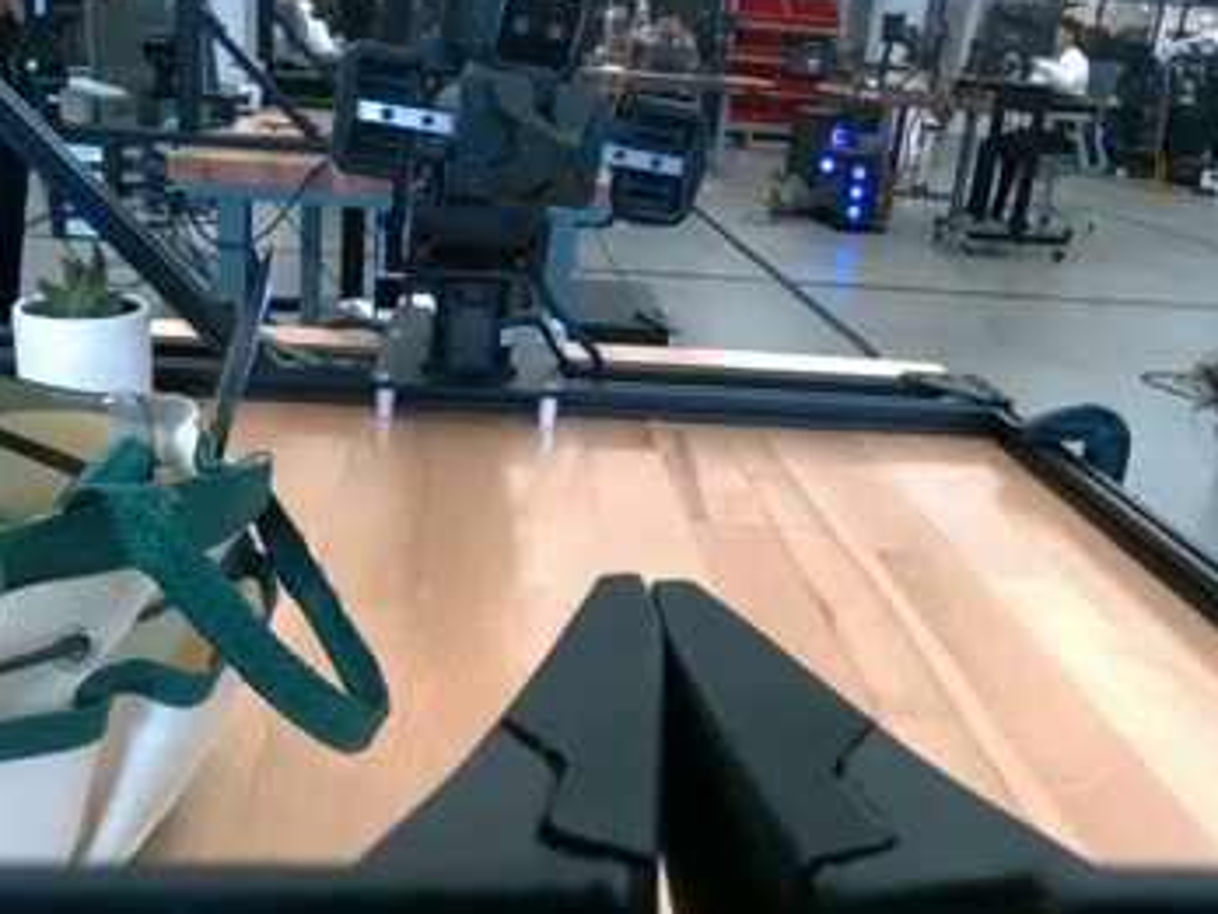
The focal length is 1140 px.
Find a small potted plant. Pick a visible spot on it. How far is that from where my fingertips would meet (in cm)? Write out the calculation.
Where the fingertips would meet: at (663, 630), depth ≈ 10.9 cm
Small potted plant: at (78, 323), depth ≈ 62.5 cm
Forward = object depth - fingertip depth = 62.5 - 10.9 = 51.6 cm
Right of the fingertips ≈ -27.2 cm
Down from the fingertips ≈ -8.1 cm
Straight-line distance = √(forward² + right² + down²) = √(51.6² + (-27.2)² + (-8.1)²) = 58.9 cm
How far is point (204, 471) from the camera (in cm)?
28.7
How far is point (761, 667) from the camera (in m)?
0.084
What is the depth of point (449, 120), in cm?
55.5
